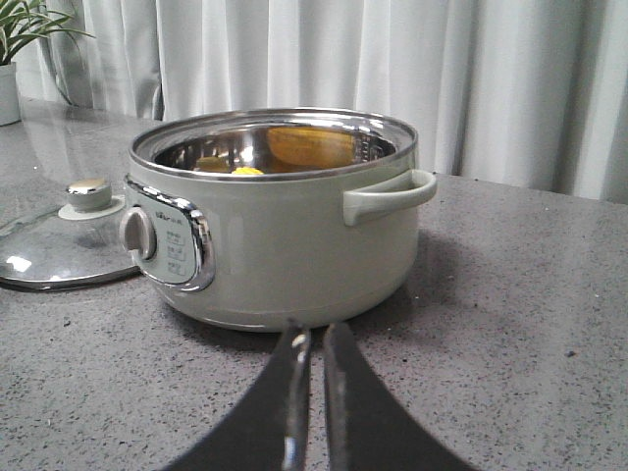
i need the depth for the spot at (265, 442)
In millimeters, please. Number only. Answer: 67
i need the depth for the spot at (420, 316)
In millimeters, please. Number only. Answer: 392
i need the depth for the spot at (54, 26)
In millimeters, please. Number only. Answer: 1098
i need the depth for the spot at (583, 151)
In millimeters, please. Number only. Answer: 619
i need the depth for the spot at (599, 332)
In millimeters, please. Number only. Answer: 372
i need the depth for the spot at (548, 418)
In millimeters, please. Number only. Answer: 295
